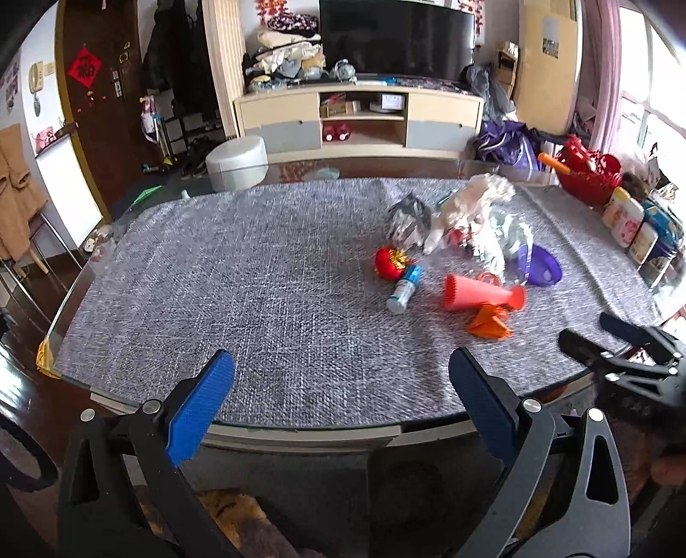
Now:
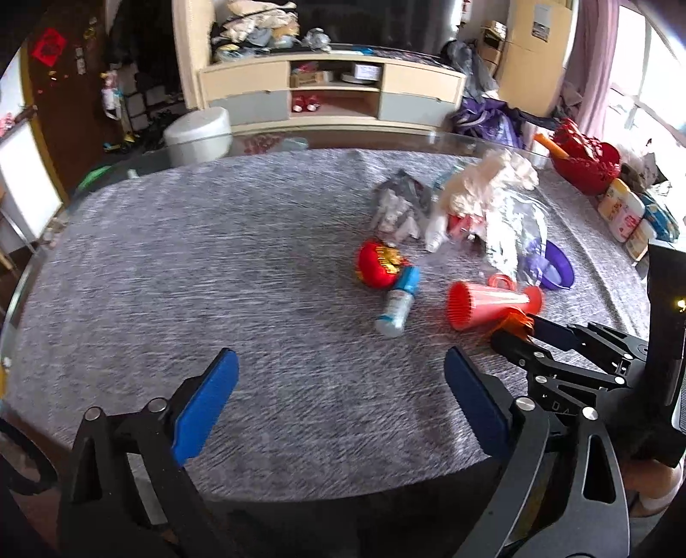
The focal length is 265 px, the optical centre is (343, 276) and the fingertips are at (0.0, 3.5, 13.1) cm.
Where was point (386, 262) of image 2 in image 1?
[396, 261]
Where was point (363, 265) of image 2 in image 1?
[378, 262]
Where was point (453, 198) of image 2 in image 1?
[448, 214]
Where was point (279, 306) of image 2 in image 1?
[317, 292]
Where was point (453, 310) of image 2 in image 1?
[445, 297]
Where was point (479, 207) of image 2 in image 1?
[466, 220]
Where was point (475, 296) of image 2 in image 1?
[460, 286]
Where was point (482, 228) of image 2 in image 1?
[469, 237]
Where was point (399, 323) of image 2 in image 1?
[403, 302]
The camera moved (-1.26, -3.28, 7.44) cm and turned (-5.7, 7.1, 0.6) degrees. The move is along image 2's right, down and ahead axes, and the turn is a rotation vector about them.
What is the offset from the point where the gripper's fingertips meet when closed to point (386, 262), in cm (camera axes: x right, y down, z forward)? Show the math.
In image 1: (396, 261)
Lens distortion: small
With the camera's turn undone = (396, 261) rotated by (5.7, -7.1, -0.6) degrees = (363, 234)
Parallax in y = 234 - 262 = -28 px
Pixels from centre = 234 - 276 = -42 px
Depth = (focal length × move down - pixels from centre × move ahead) / parallax = (265 × (-3.28) - (-42) × 7.44) / (-28) = (-869.2 - (-312.48)) / (-28) = -556.72 / (-28) = 19.9 cm
Right of the camera = (x - centre x) × depth / focal length = (386 - 343) × 19.9 / 265 = 3.2 cm
Down from the camera = (y - centre y) × depth / focal length = (262 - 276) × 19.9 / 265 = -1.1 cm
Offset = (right, down, depth) - fingertips = (3.2, -1.1, 19.9) - (0.0, 3.5, 13.1) = (3.2, -4.6, 6.8) cm
Would closing now pinch that exact spot? no
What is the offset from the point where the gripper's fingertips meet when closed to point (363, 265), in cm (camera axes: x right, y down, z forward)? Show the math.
In image 1: (378, 262)
Lens distortion: small
With the camera's turn undone = (378, 262) rotated by (5.7, -7.1, -0.6) degrees = (345, 235)
Parallax in y = 235 - 265 = -30 px
Pixels from centre = 235 - 276 = -41 px
Depth = (focal length × move down - pixels from centre × move ahead) / parallax = (265 × (-3.28) - (-41) × 7.44) / (-30) = (-869.2 - (-305.04)) / (-30) = -564.16 / (-30) = 18.8 cm
Right of the camera = (x - centre x) × depth / focal length = (363 - 343) × 18.8 / 265 = 1.4 cm
Down from the camera = (y - centre y) × depth / focal length = (265 - 276) × 18.8 / 265 = -0.8 cm
Offset = (right, down, depth) - fingertips = (1.4, -0.8, 18.8) - (0.0, 3.5, 13.1) = (1.4, -4.3, 5.7) cm
Would closing now pinch that exact spot? no
